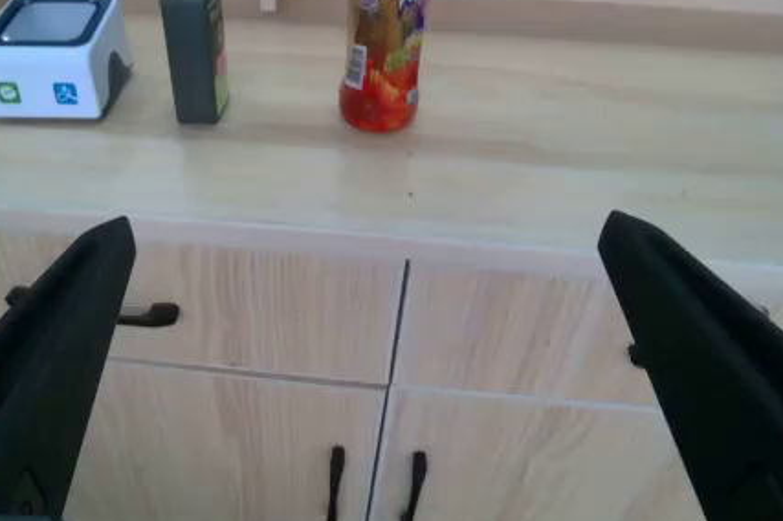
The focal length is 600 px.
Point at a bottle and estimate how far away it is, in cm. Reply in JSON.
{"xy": [189, 0], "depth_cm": 42.5}
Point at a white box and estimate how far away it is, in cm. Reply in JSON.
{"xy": [50, 55], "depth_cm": 45.7}
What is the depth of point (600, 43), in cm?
63.6
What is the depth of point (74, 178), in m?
0.430
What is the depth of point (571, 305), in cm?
42.3
